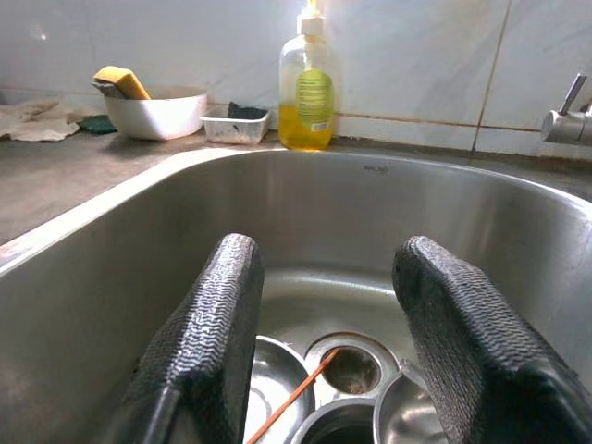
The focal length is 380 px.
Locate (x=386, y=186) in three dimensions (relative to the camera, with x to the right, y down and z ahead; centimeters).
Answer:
(11.6, -4.0, 48.6)

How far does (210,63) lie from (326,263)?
0.336 meters

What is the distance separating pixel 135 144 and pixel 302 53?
0.243m

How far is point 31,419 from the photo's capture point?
0.835 feet

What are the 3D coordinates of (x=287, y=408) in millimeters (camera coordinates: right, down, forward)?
(-9, 186, 361)

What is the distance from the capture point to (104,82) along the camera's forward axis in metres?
0.460

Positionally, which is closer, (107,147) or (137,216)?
(137,216)

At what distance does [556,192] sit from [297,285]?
1.086 feet

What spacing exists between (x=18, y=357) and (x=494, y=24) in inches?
21.96

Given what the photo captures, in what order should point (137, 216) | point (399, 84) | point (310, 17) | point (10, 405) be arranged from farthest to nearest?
1. point (399, 84)
2. point (310, 17)
3. point (137, 216)
4. point (10, 405)

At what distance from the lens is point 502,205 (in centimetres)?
43.0

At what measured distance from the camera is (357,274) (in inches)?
21.00

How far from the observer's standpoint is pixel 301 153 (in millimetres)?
489

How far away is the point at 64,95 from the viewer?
25.00 inches

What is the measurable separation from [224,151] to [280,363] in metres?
0.263

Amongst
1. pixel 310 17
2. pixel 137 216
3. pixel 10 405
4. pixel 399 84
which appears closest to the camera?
pixel 10 405

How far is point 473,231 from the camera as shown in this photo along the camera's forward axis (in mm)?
456

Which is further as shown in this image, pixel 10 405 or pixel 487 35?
pixel 487 35

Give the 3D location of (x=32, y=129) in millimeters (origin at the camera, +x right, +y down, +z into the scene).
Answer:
(-373, -123, 526)

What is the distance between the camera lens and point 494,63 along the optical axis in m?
0.455

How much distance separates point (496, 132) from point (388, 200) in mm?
166

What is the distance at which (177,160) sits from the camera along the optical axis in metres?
0.432

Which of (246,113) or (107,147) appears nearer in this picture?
(107,147)
